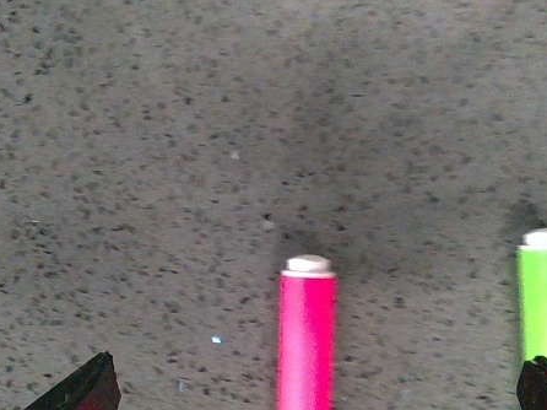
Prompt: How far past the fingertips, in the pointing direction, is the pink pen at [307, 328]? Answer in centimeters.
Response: 3.3 centimetres

